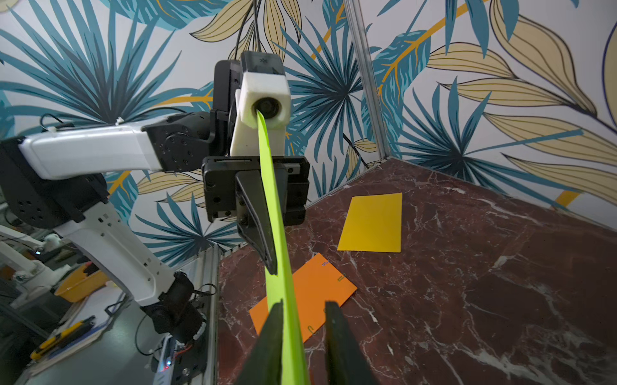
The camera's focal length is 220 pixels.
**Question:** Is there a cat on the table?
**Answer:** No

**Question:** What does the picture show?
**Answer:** A white and black robot arm is over a dark marbled table with colored sheets on it, in front of a wall with a leaf pattern.

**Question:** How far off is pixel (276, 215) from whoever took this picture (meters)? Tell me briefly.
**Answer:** Looks like 0.149 m.

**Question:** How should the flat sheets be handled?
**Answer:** Gently

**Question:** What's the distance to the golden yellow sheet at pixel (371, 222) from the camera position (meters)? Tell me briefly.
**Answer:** Roughly 0.585 m.

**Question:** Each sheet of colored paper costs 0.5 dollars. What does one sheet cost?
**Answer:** 0.5 dollars

